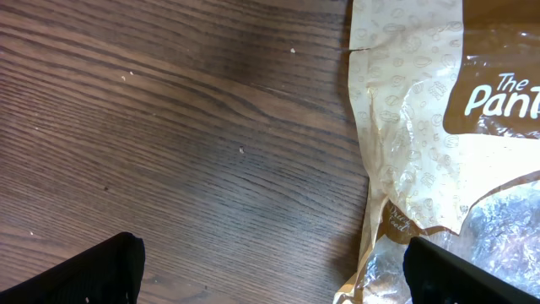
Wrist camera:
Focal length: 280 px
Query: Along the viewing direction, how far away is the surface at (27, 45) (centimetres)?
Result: 15.9
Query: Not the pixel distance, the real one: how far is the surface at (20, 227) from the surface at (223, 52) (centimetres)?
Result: 22.0
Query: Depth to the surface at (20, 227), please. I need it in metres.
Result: 0.217
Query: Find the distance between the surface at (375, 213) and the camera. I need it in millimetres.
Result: 153
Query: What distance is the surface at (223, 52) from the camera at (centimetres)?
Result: 14.5
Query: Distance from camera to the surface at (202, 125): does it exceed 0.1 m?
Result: yes
